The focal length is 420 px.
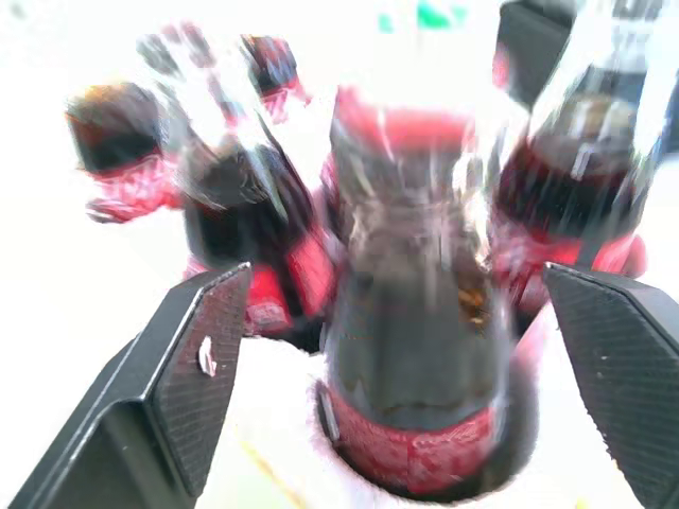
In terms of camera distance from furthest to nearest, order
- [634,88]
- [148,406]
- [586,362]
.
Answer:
[634,88] → [586,362] → [148,406]

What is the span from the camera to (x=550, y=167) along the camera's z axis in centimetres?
14.4

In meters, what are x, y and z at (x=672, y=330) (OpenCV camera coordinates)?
(0.054, 0.012, 0.065)

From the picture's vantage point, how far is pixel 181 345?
65 mm

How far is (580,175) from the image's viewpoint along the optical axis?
142 mm

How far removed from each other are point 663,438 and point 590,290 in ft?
0.094

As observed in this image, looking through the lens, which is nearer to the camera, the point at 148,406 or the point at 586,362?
the point at 148,406

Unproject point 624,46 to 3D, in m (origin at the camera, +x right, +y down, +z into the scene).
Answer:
(0.089, -0.064, 0.126)

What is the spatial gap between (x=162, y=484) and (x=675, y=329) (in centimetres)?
8.4

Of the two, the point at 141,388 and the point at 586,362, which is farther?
the point at 586,362

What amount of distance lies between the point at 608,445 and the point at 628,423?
12mm

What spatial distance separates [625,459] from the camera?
7.4cm

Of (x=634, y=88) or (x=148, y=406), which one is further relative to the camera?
(x=634, y=88)

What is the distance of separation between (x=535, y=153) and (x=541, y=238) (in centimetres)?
3.1

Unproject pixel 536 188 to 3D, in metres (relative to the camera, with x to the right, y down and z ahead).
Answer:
(0.073, -0.024, 0.149)

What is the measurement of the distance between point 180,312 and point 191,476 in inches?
1.04

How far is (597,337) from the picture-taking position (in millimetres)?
81

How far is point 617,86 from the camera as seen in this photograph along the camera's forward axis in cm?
13.2

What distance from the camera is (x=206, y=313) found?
0.074 m

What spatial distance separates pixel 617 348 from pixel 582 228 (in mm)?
87

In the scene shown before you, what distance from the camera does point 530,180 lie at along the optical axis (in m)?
0.149

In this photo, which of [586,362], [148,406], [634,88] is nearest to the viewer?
[148,406]

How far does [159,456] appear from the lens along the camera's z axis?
0.205ft
